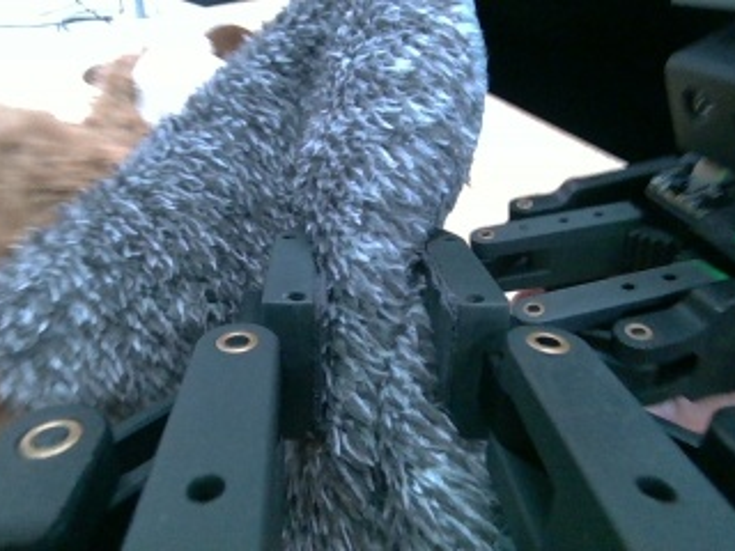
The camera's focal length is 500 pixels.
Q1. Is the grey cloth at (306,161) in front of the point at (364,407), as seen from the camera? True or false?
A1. False.

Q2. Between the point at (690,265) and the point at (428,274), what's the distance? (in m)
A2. 0.075 m.

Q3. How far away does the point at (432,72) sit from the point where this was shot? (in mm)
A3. 101 mm.

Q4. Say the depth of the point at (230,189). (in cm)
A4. 10.7 cm.

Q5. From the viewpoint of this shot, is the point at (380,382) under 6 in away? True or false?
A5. True.

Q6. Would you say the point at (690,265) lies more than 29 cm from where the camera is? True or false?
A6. False.

